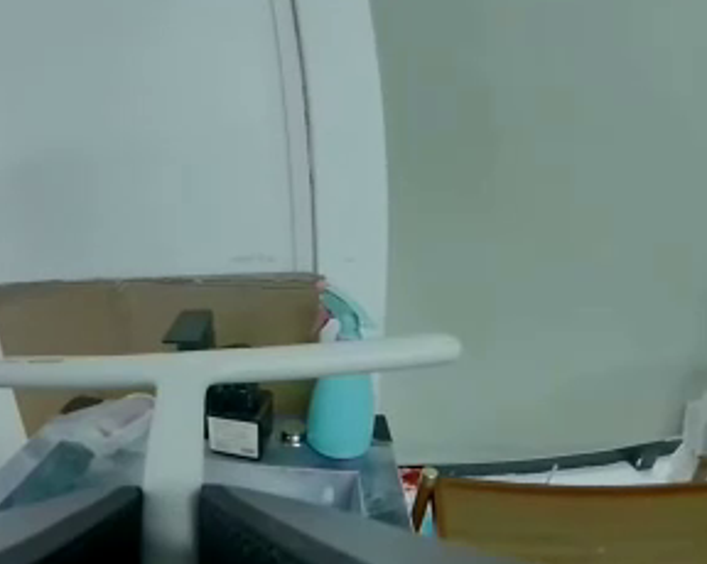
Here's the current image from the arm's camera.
[request] What is the Euclidean distance between the spot at (450, 307) and the spot at (310, 425) (cm)?
[reply] about 41.2 cm
[request] Length of the straight line joining the spot at (462, 508) and the spot at (227, 329) (cm)?
[reply] about 45.0 cm
[request] Let me know how far beyond the spot at (462, 508) the spot at (450, 307) sits along the viewing direction. I need it in cm.
[reply] about 22.3 cm
[request] The spot at (20, 167) to the spot at (234, 62), how far (cm)?
[reply] about 38.8 cm
[request] What's the camera's distance to the spot at (310, 425) (cm)?
[reply] about 45.8 cm
[request] At what distance from the camera does the spot at (342, 33) appear (cm)?
[reply] about 45.1 cm
